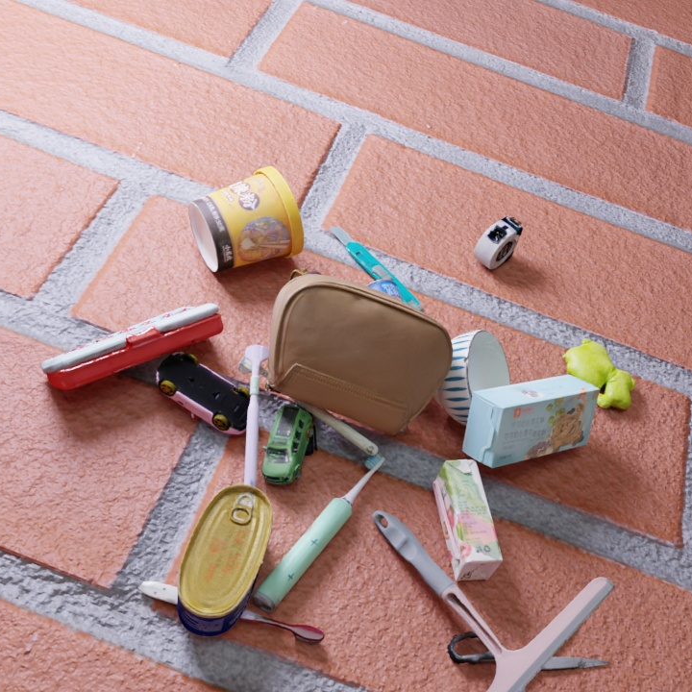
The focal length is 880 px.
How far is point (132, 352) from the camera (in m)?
0.974
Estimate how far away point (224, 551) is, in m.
0.839
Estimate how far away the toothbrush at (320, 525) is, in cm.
93.3
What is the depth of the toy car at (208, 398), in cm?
99.2
